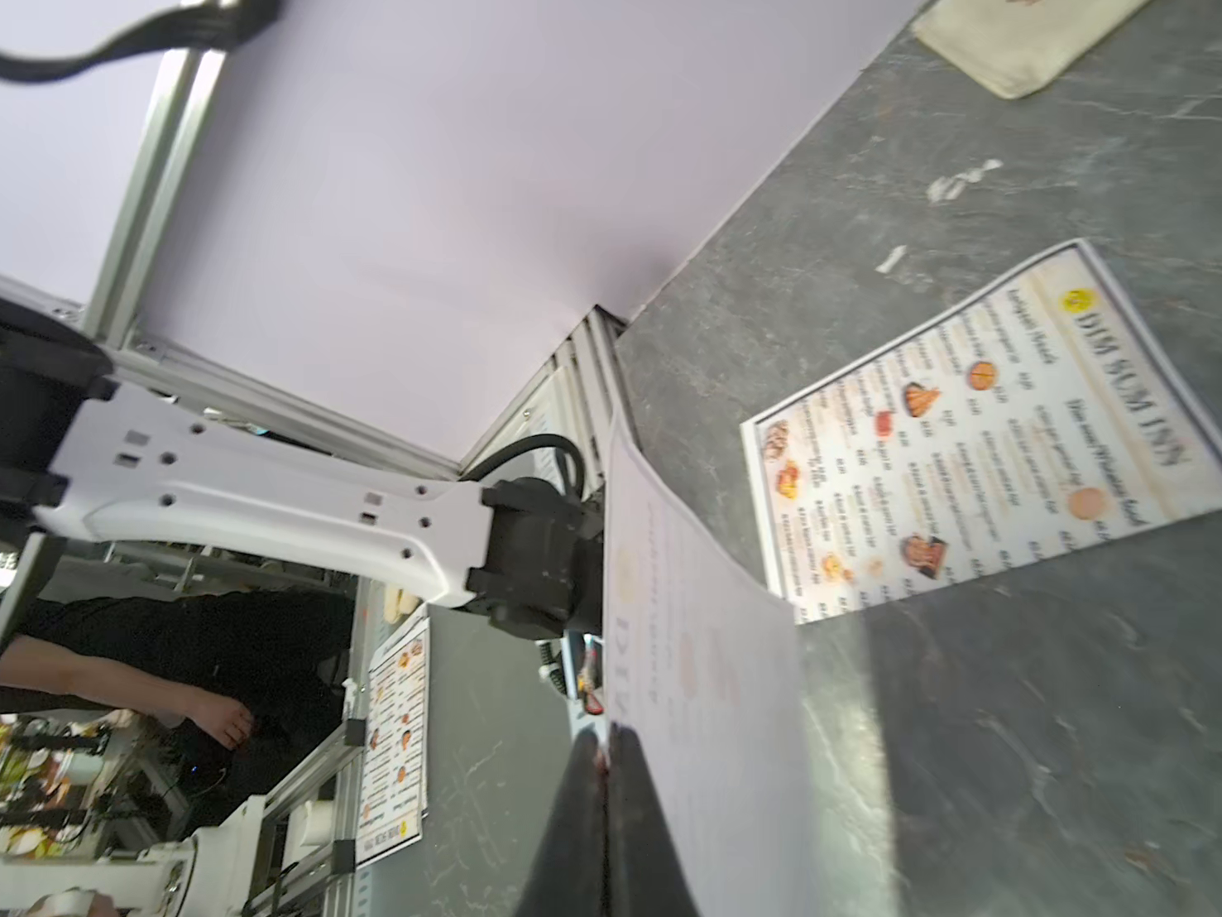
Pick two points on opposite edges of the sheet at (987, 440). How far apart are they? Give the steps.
Physical span ≈ 13.7 cm
Opposite edges: (950, 309), (1022, 564)
Span in pixels = √((1022 − 950)² + (564 − 309)²) = 265 px
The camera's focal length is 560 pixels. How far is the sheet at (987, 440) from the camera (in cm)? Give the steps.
Distance from the camera = focal length × physical span ÷ span in pixels = 560 × 13.7 ÷ 265 = 29.0 cm
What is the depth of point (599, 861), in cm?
6.7
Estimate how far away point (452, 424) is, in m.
0.682
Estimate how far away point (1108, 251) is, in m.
0.269
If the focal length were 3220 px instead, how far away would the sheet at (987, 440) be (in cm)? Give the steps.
Distance from the camera = focal length × physical span ÷ span in pixels = 3220 × 13.7 ÷ 265 = 166.5 cm
